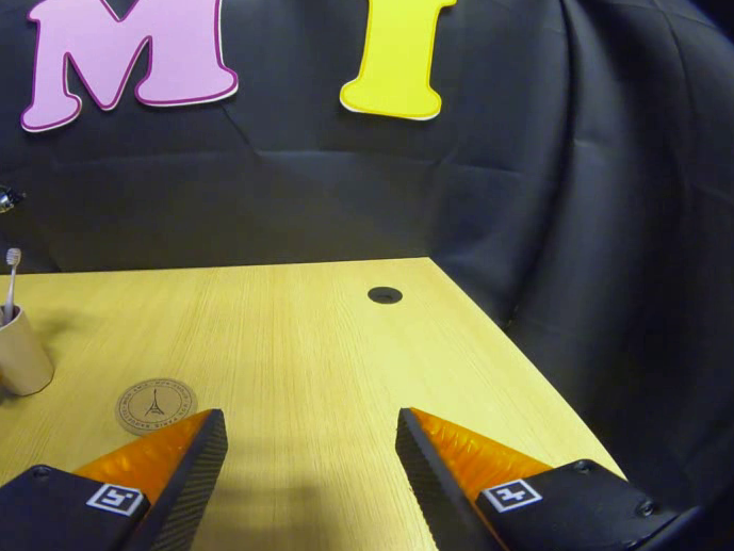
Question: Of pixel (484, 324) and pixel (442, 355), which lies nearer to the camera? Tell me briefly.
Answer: It's pixel (442, 355).

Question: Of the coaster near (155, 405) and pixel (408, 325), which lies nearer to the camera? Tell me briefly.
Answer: It's the coaster near (155, 405).

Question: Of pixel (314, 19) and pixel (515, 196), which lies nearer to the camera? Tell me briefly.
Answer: It's pixel (314, 19).

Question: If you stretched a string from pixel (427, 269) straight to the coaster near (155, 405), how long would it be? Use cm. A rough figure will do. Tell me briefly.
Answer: About 51cm, straight-line.

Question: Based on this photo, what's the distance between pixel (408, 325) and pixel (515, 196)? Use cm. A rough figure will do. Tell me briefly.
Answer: About 36cm.

